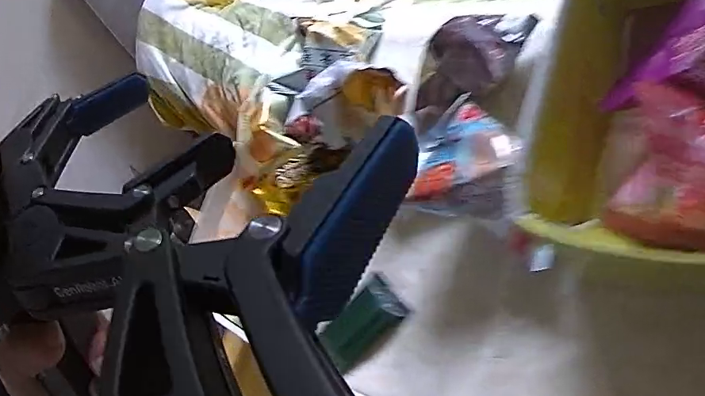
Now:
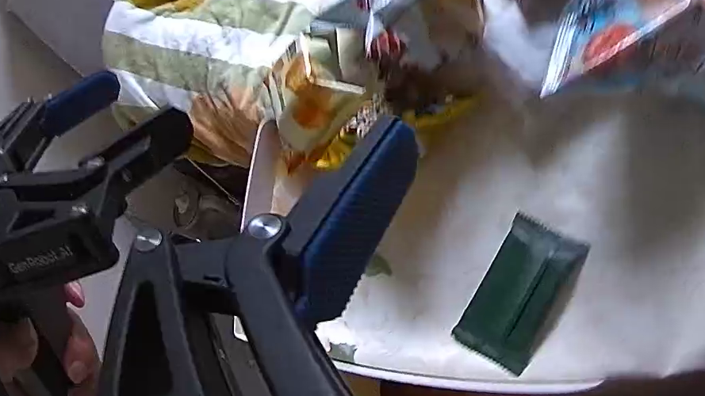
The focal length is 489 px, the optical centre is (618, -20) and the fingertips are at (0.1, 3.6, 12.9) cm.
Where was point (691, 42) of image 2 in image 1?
[498, 197]
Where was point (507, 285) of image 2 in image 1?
[353, 318]
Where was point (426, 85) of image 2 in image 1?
[337, 157]
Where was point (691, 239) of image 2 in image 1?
[480, 337]
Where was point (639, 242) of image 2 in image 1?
[444, 323]
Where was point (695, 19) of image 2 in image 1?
[505, 179]
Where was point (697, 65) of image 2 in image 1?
[499, 215]
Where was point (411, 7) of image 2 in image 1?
[328, 100]
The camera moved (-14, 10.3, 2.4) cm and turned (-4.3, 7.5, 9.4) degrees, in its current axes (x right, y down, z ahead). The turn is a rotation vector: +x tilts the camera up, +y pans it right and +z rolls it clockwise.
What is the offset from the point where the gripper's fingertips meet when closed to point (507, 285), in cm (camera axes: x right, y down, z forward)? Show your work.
Match in image 1: (353, 318)
Lens distortion: too large to triangulate
Estimated depth ≈ 25.7 cm
Right of the camera ≈ -7.0 cm
Down from the camera ≈ 19.1 cm
Offset = (right, down, depth) − fingertips = (-7.0, 19.1, 25.7) − (0.1, 3.6, 12.9) = (-7.1, 15.5, 12.8) cm
Between the fingers? no
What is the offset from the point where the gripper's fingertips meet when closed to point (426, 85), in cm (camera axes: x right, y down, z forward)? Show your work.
Match in image 1: (337, 157)
Lens distortion: too large to triangulate
Estimated depth ≈ 32.5 cm
Right of the camera ≈ -13.8 cm
Down from the camera ≈ 7.5 cm
Offset = (right, down, depth) − fingertips = (-13.8, 7.5, 32.5) − (0.1, 3.6, 12.9) = (-13.9, 3.9, 19.6) cm
Between the fingers? no
